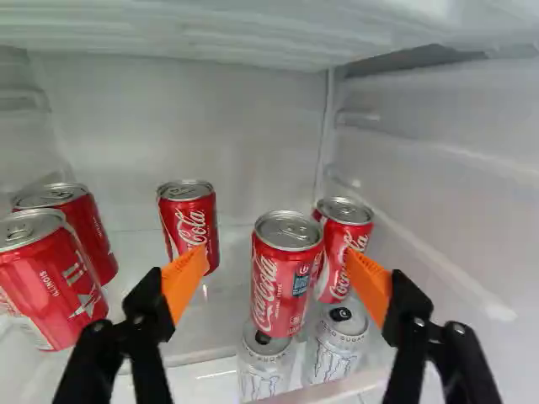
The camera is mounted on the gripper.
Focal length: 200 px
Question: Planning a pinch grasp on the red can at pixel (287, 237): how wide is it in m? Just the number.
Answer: 0.046

